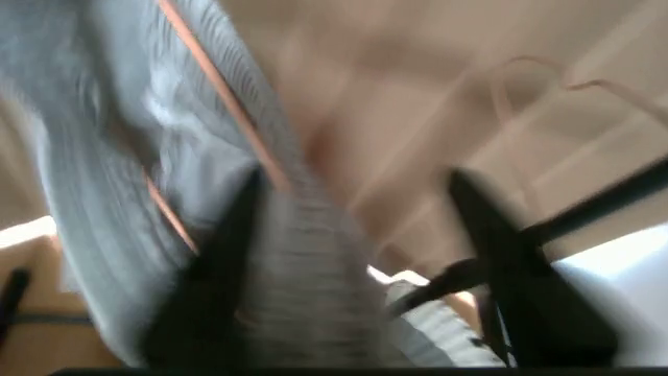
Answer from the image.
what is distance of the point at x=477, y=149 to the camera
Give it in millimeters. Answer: 635 mm
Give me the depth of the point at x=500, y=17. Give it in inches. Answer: 16.0 in
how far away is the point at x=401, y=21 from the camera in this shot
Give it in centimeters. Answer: 40.0 cm
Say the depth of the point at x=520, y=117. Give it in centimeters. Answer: 56.8 cm
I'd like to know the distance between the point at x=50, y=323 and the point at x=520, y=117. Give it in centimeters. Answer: 108.3 cm
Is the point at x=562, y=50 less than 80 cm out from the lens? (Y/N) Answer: Y
